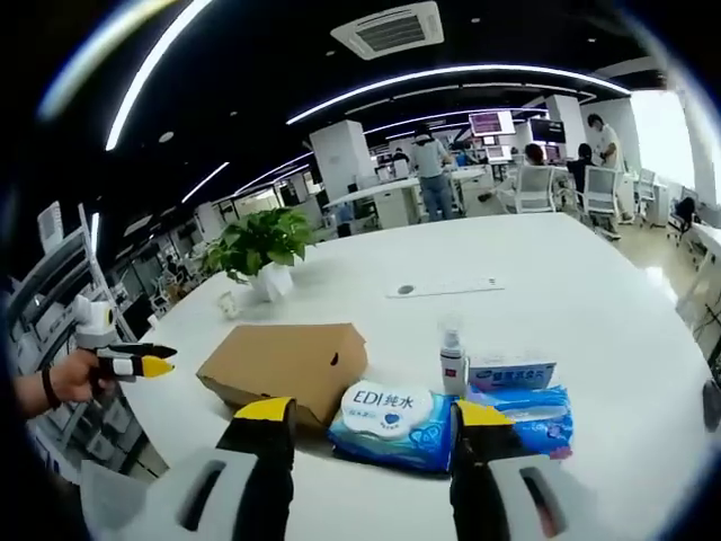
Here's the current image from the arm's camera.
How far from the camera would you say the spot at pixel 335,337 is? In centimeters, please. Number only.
33.9
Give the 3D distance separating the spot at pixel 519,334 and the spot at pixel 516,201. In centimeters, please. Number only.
228.0
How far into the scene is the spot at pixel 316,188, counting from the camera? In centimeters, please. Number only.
560.5
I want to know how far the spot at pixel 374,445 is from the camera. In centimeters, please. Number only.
21.9
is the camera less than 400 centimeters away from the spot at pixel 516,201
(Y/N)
Y
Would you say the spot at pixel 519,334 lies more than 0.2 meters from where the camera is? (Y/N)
Y
